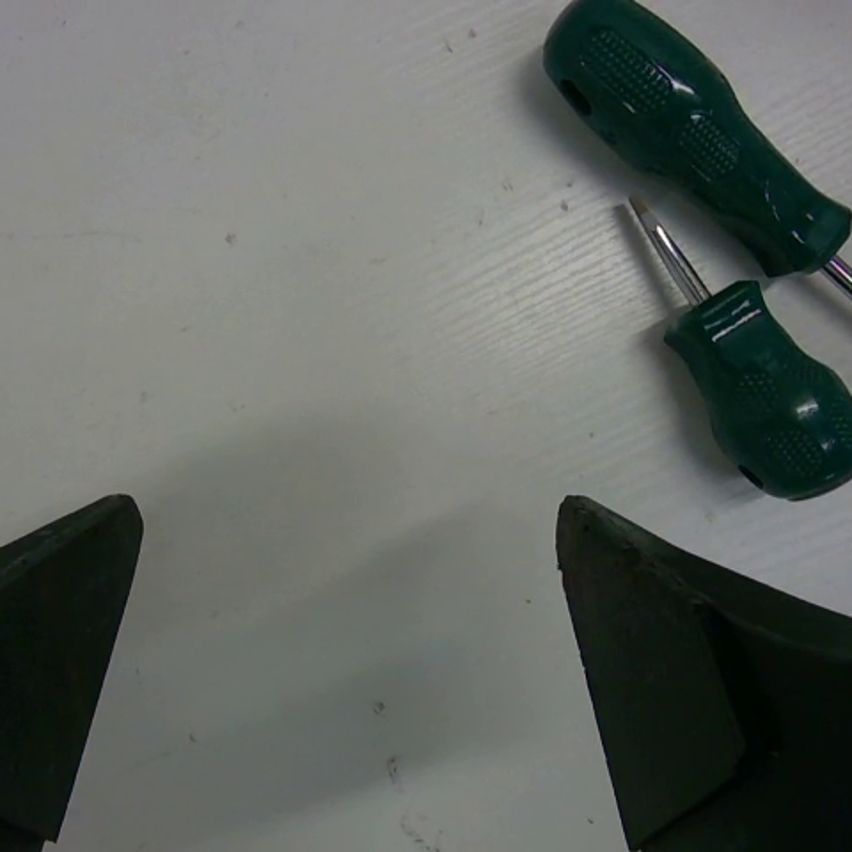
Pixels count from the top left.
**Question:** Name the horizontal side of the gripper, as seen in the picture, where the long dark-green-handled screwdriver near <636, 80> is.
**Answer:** Right

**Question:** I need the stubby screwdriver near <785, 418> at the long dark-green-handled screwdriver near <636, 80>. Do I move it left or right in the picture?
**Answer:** Left

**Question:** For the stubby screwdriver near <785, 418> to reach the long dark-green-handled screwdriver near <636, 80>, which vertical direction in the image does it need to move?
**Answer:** Up

